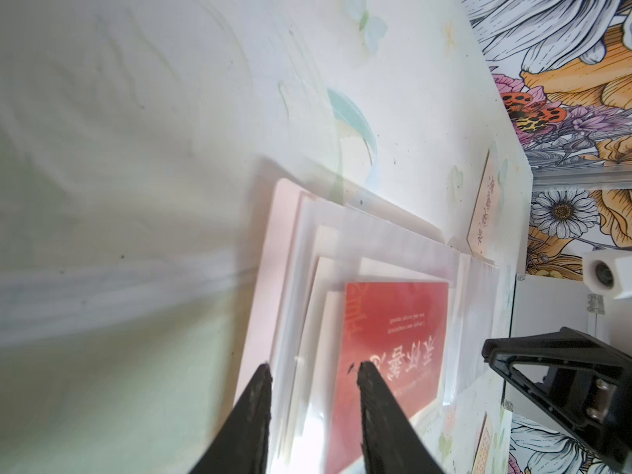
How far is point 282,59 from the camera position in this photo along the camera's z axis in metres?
0.122

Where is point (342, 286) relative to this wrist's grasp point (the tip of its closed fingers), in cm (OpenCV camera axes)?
(1.3, -2.4, 4.4)

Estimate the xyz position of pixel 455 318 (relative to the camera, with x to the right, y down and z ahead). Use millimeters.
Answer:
(138, 76, 264)

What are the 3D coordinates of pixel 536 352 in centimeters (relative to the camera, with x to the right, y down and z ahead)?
(17.5, 8.6, 21.1)

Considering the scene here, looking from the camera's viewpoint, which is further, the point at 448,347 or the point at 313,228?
the point at 448,347

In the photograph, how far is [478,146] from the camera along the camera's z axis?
0.336 meters

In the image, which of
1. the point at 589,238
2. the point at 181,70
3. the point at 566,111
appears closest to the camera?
the point at 181,70

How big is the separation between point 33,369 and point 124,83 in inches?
3.21

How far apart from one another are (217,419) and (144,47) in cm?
13.3

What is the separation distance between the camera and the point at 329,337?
0.134 meters

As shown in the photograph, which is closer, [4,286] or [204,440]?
[4,286]

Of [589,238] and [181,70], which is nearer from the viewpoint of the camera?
[181,70]

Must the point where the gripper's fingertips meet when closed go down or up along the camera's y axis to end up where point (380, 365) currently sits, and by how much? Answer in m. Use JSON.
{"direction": "down", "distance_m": 0.025}

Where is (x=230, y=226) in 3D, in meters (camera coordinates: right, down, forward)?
(-0.036, -0.004, 0.111)

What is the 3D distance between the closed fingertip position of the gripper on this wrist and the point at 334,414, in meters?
0.054

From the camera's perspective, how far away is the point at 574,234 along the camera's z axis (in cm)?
62.5

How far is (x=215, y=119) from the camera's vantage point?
103mm

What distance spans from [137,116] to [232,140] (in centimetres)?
3.3

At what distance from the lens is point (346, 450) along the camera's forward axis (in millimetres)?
144

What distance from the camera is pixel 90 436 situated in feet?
0.277

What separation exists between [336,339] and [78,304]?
10.3 centimetres

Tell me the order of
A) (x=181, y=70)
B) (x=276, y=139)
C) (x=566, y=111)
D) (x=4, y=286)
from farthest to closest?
(x=566, y=111), (x=276, y=139), (x=181, y=70), (x=4, y=286)

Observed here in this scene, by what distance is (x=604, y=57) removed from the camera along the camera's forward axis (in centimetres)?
31.7

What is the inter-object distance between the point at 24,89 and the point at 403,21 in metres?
0.221

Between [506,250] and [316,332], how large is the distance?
0.498 metres

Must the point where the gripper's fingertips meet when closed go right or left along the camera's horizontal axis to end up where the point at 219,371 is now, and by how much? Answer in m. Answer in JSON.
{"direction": "left", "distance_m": 0.041}

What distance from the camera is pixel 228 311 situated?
0.113 m
